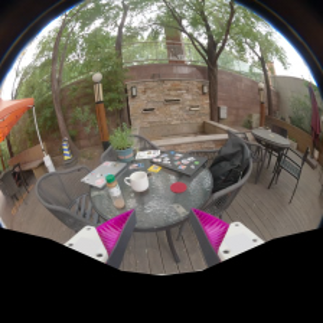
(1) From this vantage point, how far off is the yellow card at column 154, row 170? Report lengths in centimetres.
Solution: Close to 83 cm.
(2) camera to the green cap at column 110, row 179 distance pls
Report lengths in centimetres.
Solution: Somewhere near 48 cm.
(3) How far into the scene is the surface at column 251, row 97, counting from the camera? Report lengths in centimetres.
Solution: Its depth is about 396 cm.
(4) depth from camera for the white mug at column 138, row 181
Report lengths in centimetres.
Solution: 61 cm from the camera.
